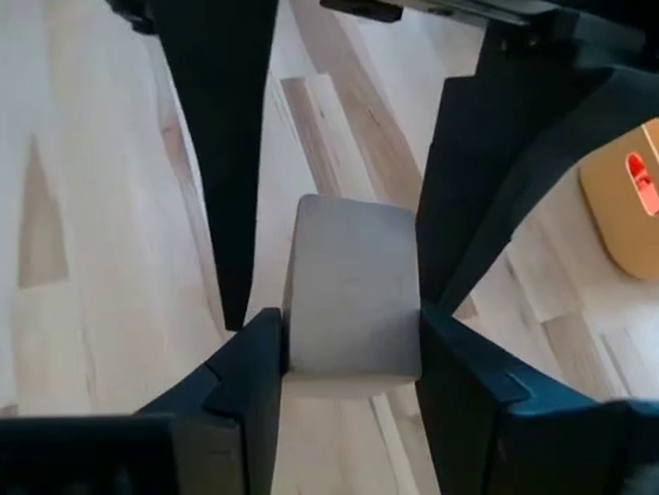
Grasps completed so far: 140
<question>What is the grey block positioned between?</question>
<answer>The dark gripper fingers</answer>
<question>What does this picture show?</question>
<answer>A dark gripper holds a plain grey block above a light wood-look surface, with part of a tan-orange object at the right edge.</answer>
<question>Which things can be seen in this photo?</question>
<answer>A black gripper, a grey block, a light wood-look surface and part of a tan-orange object with a red detail.</answer>
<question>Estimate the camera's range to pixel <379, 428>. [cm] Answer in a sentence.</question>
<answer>From where the picture was taken, pixel <379, 428> is about 29.2cm away.</answer>
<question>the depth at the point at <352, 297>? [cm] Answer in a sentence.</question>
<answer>The point at <352, 297> has a depth from the camera of 10.9cm.</answer>
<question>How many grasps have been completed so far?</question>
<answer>140 grasps</answer>
